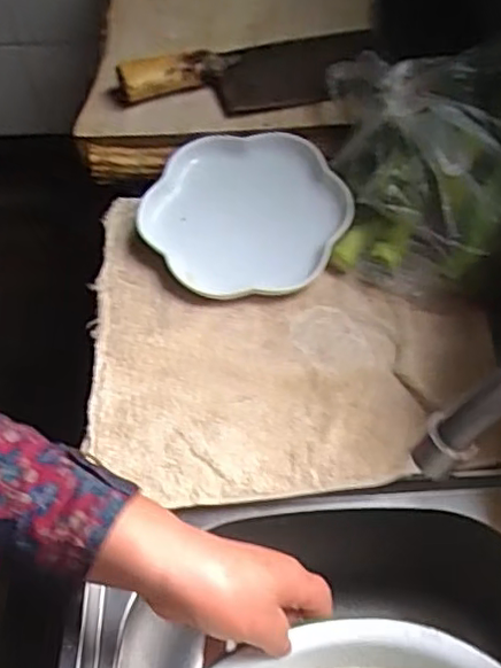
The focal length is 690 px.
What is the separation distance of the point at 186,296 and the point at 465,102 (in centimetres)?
29.0

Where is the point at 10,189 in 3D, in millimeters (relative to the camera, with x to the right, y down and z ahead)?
(-445, -257, 1446)

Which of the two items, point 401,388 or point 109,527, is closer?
point 109,527

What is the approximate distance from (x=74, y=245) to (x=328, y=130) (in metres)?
0.889

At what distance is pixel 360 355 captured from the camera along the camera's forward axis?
23.11 inches

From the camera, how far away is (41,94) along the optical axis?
1.300 meters

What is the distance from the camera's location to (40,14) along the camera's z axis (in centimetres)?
119.6

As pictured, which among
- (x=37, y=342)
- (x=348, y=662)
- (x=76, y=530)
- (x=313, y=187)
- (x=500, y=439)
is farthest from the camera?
(x=37, y=342)

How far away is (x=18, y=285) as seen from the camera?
1656 millimetres

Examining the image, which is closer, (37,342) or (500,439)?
(500,439)

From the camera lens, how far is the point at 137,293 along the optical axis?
25.57 inches

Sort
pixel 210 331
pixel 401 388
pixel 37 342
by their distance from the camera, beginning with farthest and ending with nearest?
pixel 37 342, pixel 210 331, pixel 401 388

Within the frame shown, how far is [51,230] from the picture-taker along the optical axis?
151.4 cm

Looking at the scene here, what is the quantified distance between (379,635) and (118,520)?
0.186 metres

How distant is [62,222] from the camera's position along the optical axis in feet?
4.871

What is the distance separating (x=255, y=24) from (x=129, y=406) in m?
0.504

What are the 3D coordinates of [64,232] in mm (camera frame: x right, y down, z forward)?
(-365, -190, 1504)

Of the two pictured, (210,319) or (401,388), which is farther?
(210,319)

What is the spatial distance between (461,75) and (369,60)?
0.386 feet

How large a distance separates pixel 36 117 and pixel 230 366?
90.2cm

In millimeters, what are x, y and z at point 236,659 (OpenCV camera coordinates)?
(-10, 207, 414)

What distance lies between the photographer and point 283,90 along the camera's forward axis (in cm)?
77.5

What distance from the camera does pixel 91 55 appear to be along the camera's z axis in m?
1.233
